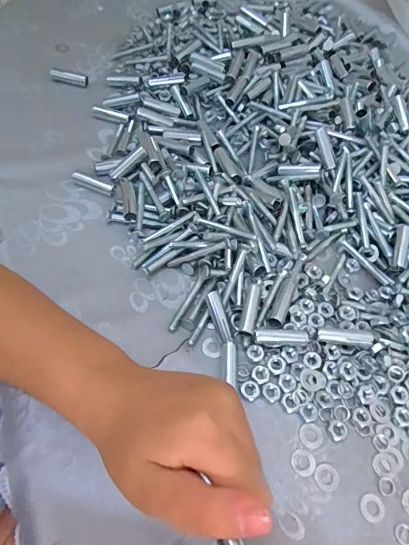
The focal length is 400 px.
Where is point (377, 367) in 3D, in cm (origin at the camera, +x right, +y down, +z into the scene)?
(13.0, 7.1, 30.3)

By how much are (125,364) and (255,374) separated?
0.105m

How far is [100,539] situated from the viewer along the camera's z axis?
0.751 ft

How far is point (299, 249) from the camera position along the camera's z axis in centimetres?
34.4

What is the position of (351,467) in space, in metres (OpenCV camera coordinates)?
(0.098, 0.130, 0.270)

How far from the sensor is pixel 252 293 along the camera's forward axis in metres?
0.306

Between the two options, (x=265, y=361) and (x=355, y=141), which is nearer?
(x=265, y=361)

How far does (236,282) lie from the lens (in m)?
0.313

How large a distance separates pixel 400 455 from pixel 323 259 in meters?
0.162

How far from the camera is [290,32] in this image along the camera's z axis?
0.495 m

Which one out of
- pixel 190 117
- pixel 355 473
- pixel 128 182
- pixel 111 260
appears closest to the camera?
pixel 355 473

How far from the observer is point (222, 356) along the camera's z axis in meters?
0.297

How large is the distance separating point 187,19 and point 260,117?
18.2 cm

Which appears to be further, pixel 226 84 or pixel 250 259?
pixel 226 84

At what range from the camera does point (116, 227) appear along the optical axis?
34.1cm

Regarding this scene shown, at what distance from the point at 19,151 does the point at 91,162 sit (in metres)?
0.069

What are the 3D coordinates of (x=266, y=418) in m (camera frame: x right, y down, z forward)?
(0.043, 0.101, 0.279)

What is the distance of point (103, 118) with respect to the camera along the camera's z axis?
15.98 inches

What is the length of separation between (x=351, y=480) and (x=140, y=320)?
0.181m

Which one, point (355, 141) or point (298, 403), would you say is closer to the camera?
point (298, 403)

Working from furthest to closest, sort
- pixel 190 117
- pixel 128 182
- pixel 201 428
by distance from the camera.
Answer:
pixel 190 117
pixel 128 182
pixel 201 428

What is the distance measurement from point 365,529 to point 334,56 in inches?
19.13

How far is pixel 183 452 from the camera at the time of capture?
6.93 inches
